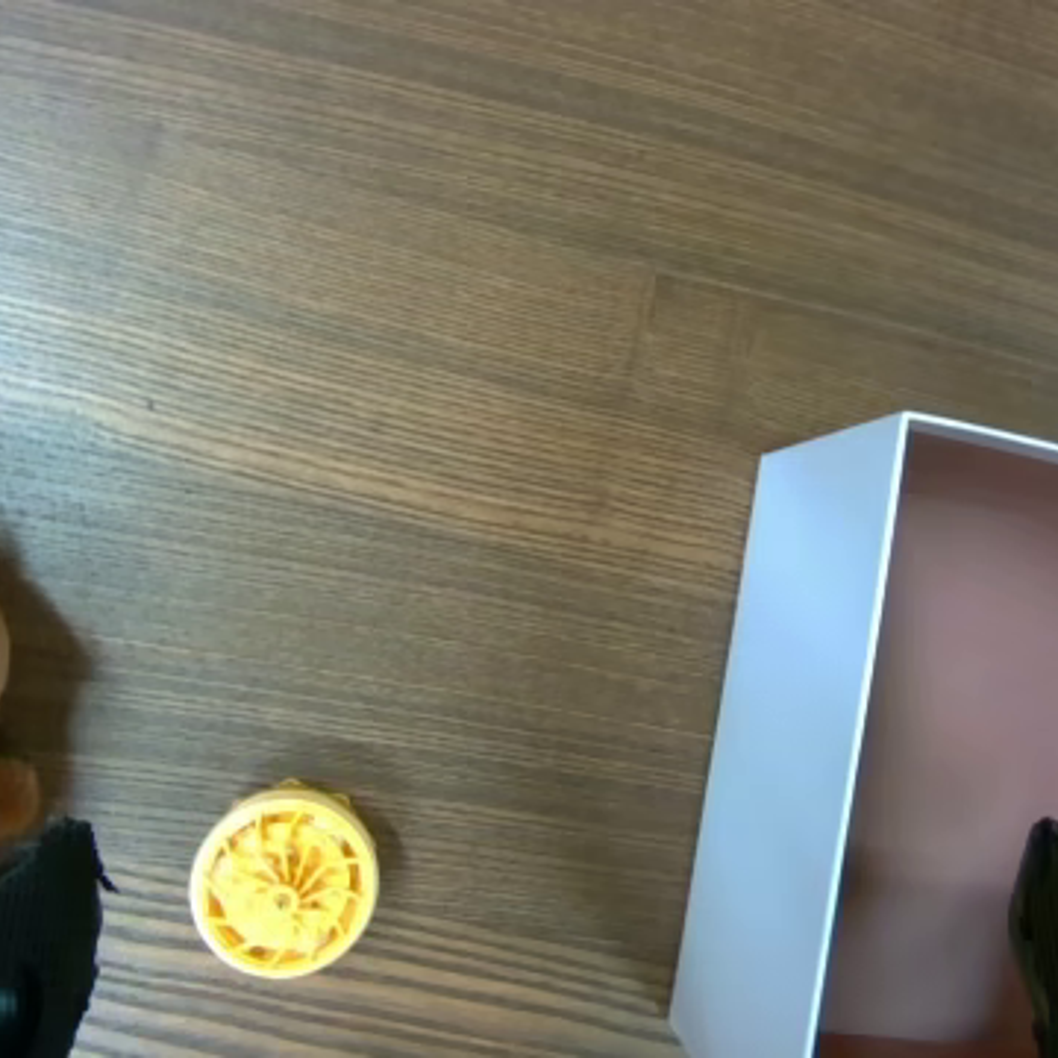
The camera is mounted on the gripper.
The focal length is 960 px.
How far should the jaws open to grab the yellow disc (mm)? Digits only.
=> 52
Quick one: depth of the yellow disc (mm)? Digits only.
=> 266
